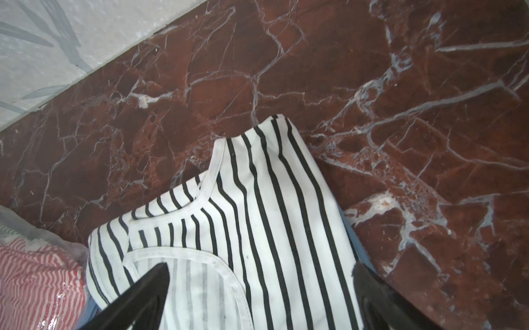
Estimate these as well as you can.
| the red-and-white striped garment @ (43,296) forward separation from the jaw tips along the gripper's pointing direction | 0.10 m |
| the red-and-white striped garment @ (43,296) left/right of gripper | left |
| Wrist camera up/down from the gripper axis toward the red-and-white striped garment @ (43,296) | down |
